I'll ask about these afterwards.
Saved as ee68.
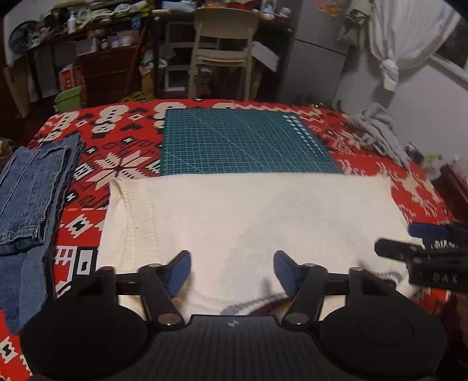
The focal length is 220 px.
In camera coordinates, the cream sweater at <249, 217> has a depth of 24.2 cm.
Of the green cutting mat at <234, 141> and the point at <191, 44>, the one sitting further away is the point at <191, 44>.
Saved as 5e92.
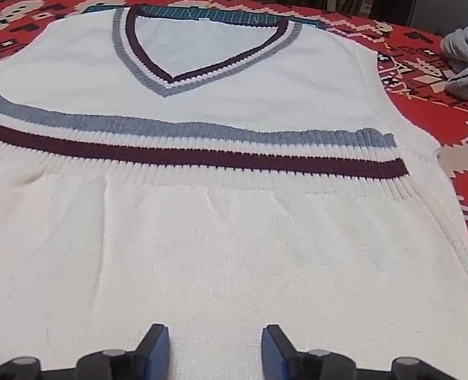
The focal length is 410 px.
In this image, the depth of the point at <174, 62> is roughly 34.6 cm.
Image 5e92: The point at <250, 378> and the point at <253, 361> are 0.8 cm apart.
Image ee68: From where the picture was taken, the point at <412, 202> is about 32.9 cm away.
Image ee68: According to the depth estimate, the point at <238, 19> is 83.7 cm from the camera.
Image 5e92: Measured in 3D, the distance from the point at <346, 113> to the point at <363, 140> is 5.0 cm.
